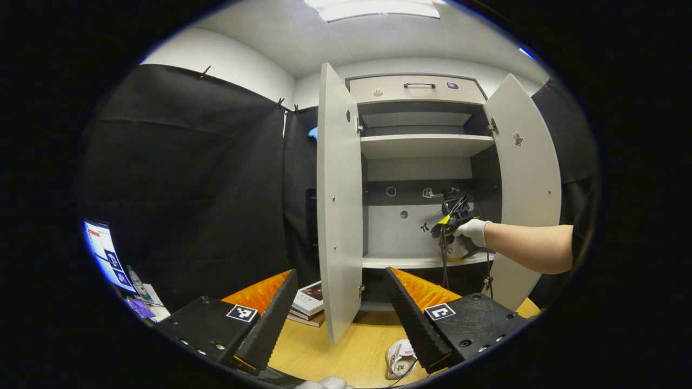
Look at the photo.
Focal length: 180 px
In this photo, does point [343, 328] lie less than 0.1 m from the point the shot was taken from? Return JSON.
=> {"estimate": false}
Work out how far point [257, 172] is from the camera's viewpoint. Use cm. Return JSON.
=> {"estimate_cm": 91.1}
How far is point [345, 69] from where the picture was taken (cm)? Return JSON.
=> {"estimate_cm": 145.7}
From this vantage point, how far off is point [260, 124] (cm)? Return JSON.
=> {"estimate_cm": 91.5}
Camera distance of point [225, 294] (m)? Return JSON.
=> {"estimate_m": 0.625}
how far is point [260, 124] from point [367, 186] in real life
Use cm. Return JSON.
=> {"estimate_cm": 80.9}
